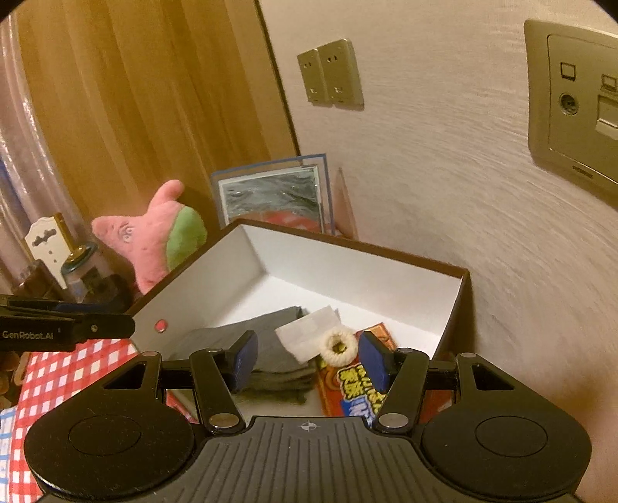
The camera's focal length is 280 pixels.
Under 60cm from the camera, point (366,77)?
Yes
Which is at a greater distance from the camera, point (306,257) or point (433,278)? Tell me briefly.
Looks like point (306,257).
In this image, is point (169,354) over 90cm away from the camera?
No
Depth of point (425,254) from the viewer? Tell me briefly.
Approximately 30.7cm.
